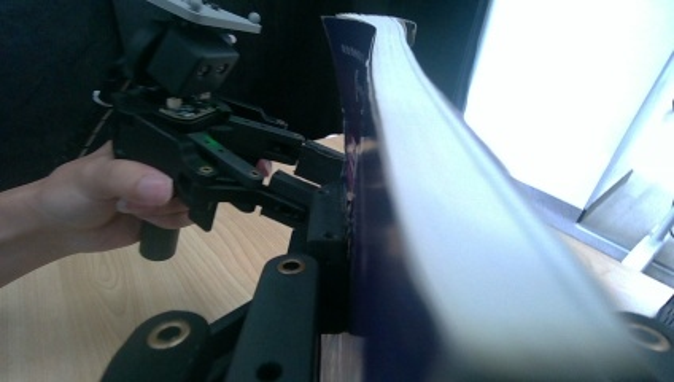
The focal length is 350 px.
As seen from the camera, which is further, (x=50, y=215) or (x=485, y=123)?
(x=485, y=123)

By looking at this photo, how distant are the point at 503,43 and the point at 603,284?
1.554 m

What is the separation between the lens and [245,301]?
1.080ft

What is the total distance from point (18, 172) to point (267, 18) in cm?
90.7

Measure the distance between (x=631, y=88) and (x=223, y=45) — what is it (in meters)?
1.726

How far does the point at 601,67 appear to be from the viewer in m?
1.403

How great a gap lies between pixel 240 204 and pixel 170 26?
91mm

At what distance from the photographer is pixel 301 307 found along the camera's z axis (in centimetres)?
6.0

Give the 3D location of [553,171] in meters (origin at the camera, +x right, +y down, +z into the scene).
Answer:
(1.037, -0.093, 1.637)

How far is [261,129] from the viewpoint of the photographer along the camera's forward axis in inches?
8.67

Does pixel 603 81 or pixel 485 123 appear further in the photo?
pixel 485 123

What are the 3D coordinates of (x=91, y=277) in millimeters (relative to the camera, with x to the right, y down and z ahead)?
(-241, 86, 337)

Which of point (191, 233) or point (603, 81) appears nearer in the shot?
point (191, 233)

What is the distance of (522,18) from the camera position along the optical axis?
5.077 ft

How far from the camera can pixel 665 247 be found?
1.456 m

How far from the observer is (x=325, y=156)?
22.3cm

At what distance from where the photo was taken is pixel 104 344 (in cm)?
27.9

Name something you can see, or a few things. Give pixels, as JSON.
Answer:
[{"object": "book", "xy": [445, 207]}]
